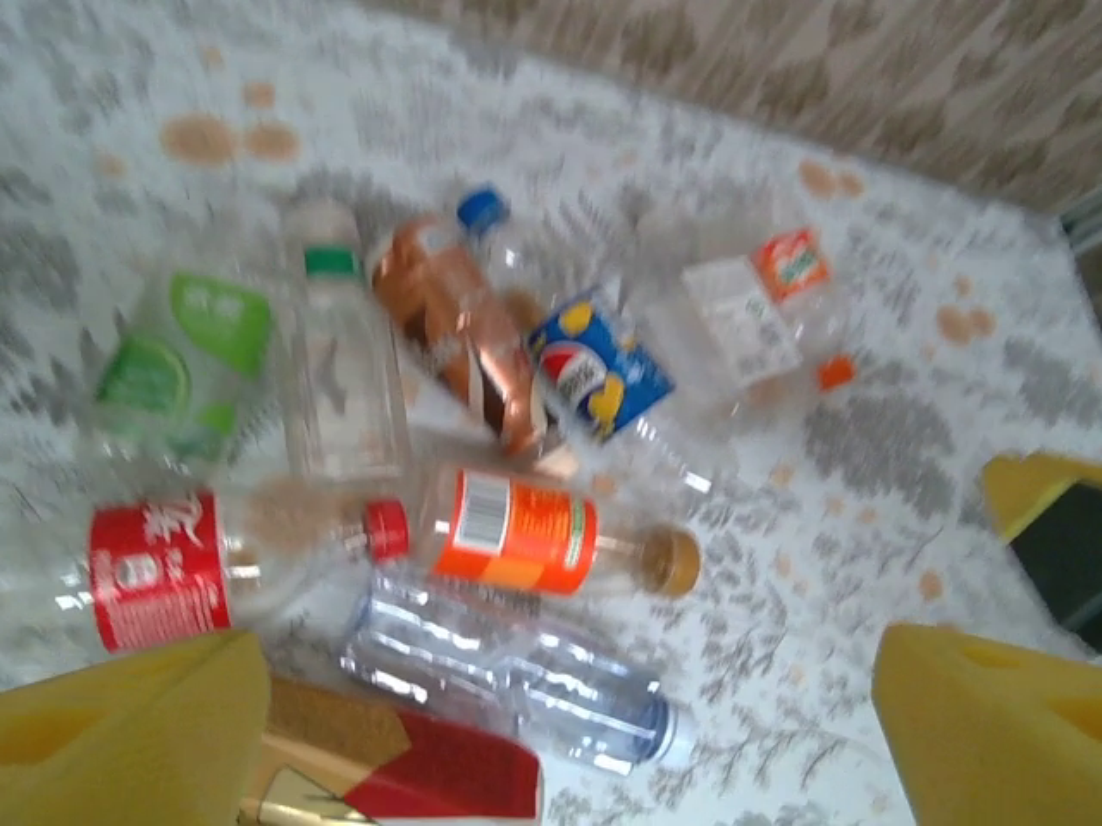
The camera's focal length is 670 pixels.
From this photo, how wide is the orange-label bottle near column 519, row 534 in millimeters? 52 mm.
